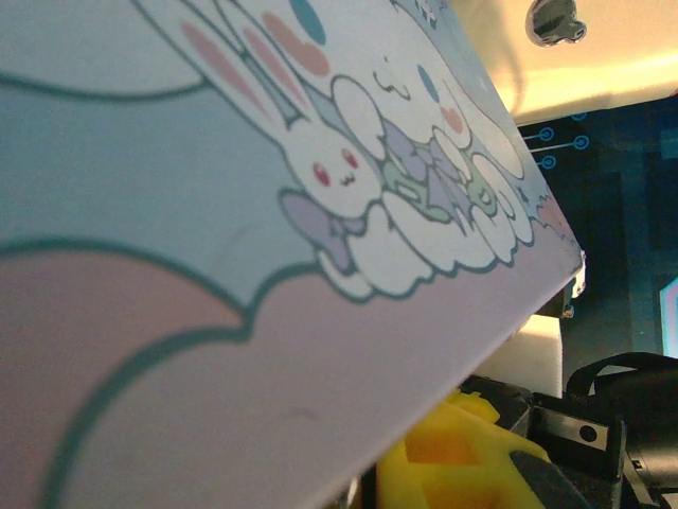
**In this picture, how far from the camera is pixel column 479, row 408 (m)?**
Pixel column 479, row 408 sits about 0.155 m away.

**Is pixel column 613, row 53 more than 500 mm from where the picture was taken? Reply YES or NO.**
NO

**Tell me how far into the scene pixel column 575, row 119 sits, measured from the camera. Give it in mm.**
Pixel column 575, row 119 sits about 521 mm away.

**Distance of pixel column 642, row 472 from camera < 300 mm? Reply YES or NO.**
YES

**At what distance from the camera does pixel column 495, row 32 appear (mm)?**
344 mm from the camera.

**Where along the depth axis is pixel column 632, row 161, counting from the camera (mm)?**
Roughly 496 mm.

